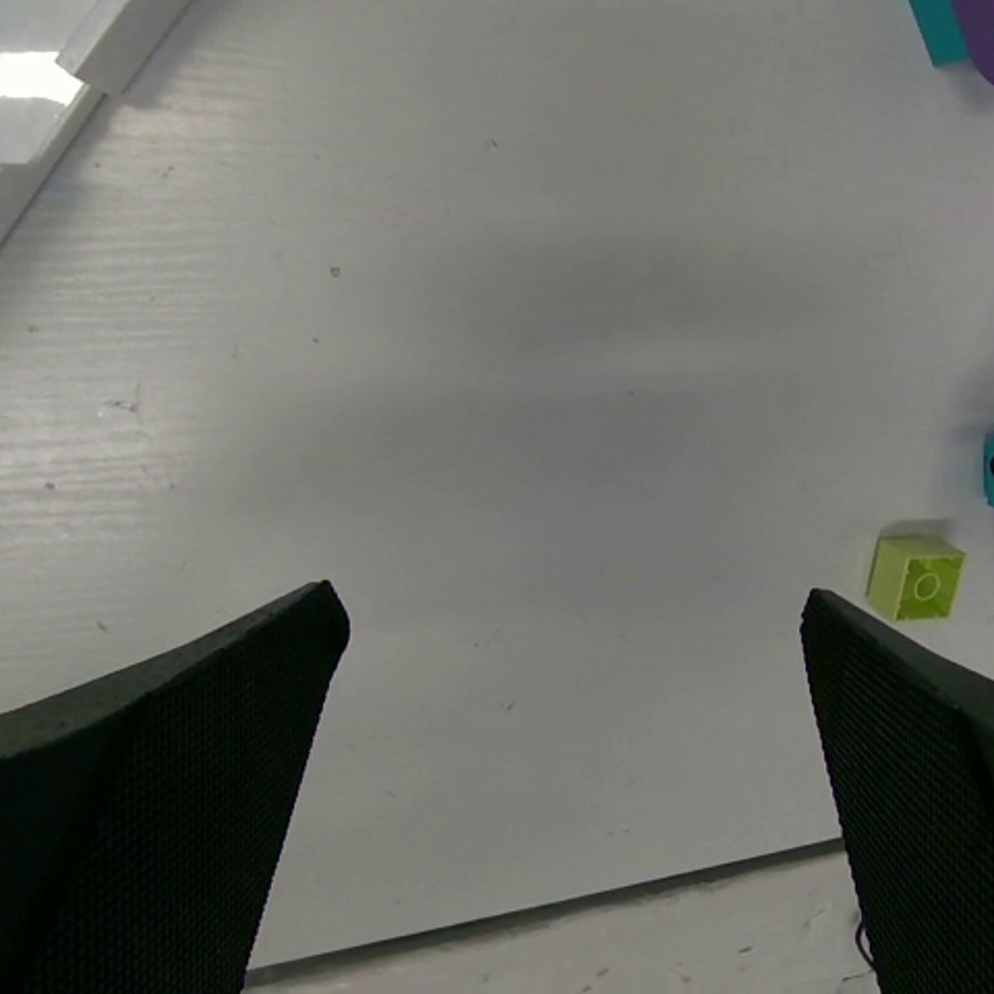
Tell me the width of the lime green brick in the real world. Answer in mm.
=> ~38 mm.
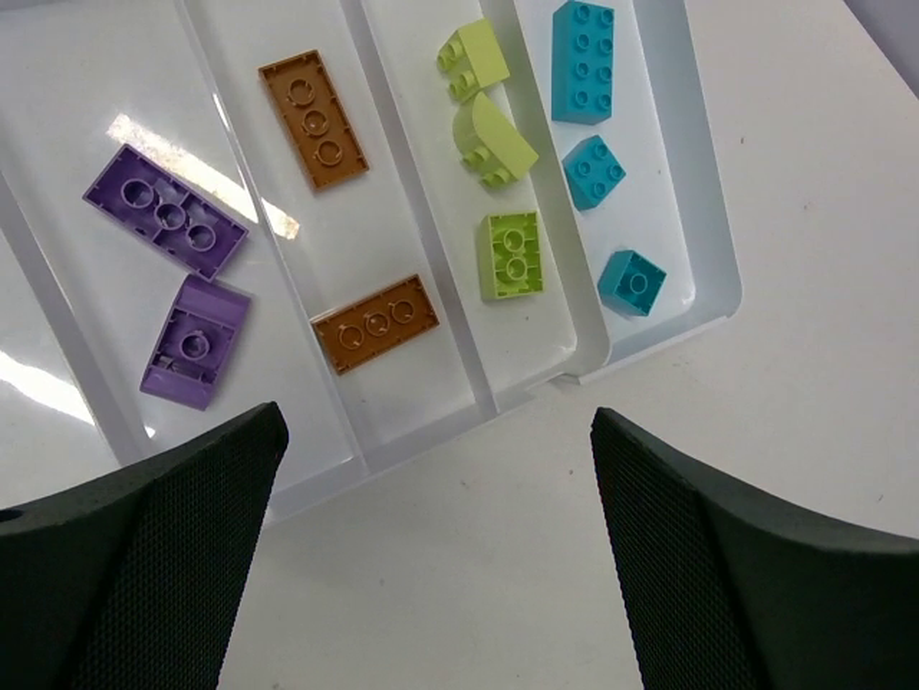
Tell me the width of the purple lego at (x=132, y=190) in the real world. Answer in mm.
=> ~31 mm.
